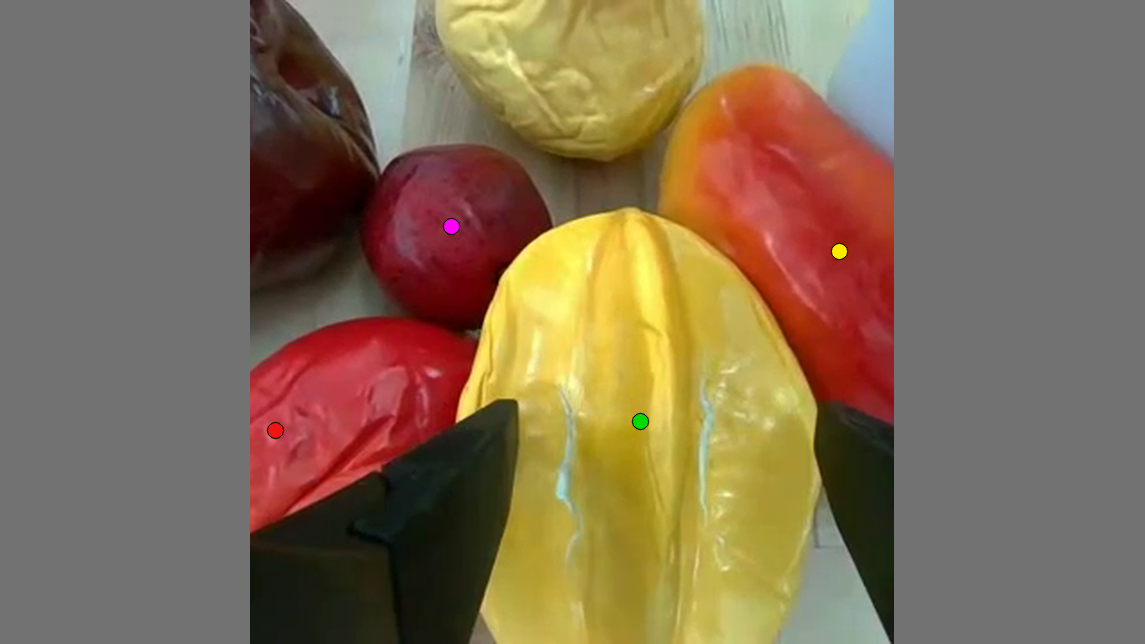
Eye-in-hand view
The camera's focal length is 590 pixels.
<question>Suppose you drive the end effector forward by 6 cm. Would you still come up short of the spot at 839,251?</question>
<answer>Nope</answer>
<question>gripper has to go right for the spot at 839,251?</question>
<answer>Yep</answer>
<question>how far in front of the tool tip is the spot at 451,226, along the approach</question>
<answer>3.6 cm</answer>
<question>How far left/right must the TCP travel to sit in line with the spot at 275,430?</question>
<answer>7.6 cm left</answer>
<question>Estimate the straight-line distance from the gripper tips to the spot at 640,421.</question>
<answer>0.7 cm</answer>
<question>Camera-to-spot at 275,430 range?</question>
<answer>11.2 cm</answer>
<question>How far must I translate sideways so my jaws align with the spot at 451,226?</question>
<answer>4.7 cm left</answer>
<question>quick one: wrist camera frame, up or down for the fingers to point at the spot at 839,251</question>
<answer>Up</answer>
